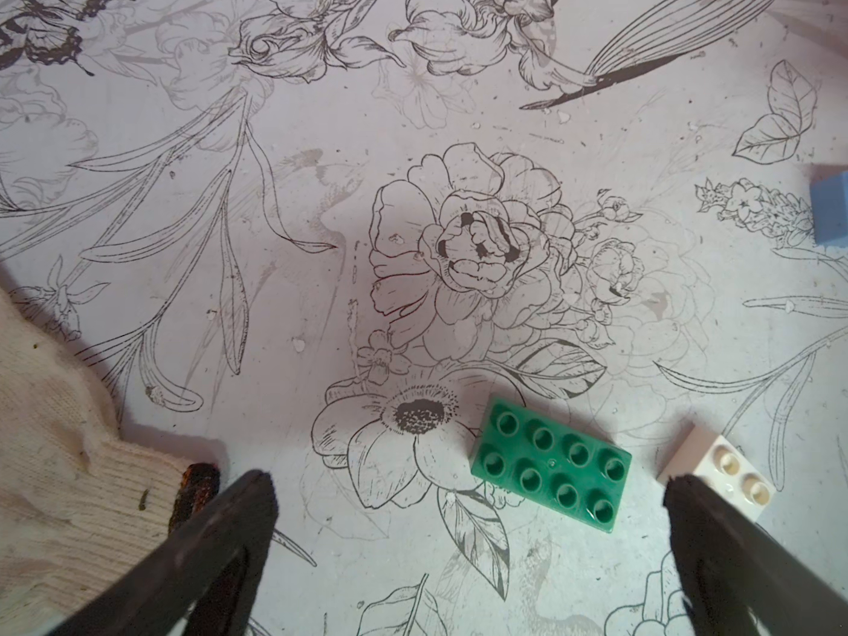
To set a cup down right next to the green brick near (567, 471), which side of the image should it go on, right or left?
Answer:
right
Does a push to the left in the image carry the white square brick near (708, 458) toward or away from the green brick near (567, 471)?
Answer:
toward
